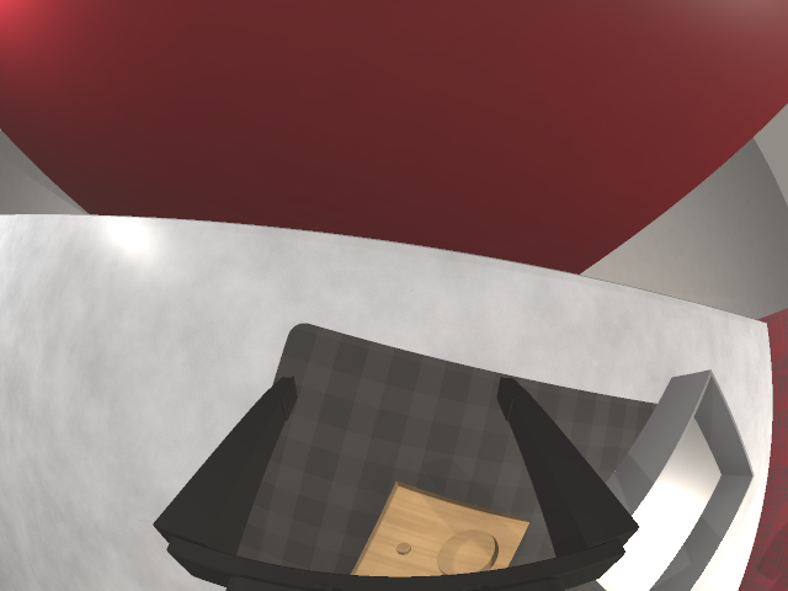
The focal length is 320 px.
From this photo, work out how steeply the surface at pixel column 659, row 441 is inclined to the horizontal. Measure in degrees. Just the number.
90
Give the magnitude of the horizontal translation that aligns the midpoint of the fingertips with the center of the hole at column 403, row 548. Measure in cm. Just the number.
10
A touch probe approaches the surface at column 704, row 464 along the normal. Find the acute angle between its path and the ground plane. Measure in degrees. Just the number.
90
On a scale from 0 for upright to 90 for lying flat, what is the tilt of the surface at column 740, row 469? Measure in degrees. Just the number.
0
